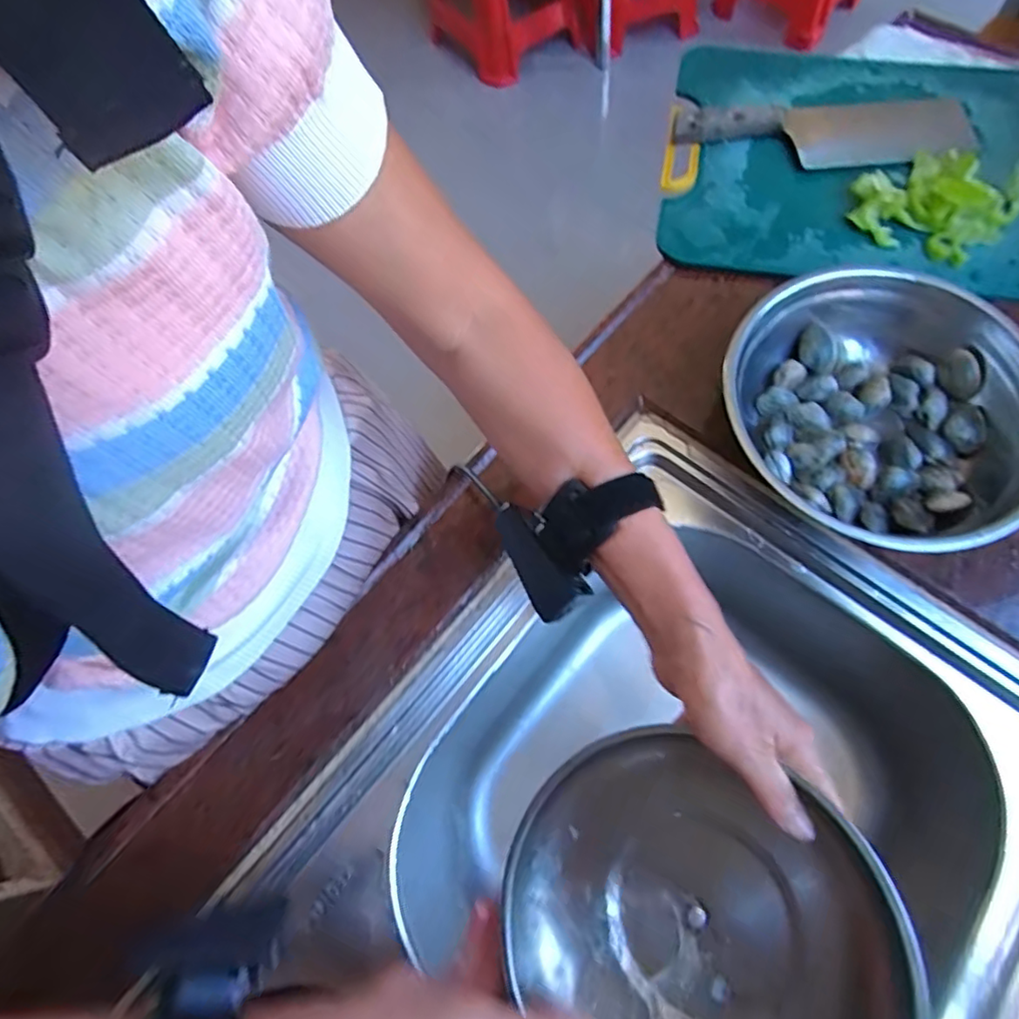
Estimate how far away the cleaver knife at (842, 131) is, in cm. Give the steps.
Edge pixels: (669, 141), (974, 131)
True size parallel to the image plane ≈ 29.9 cm
Size in pixels = √((974 − 669)² + (141 − 131)²) = 305 px
Focal length ≈ 590 px
Depth = focal length × true size ÷ size in pixels = 590 × 29.9 ÷ 305 = 57.8 cm
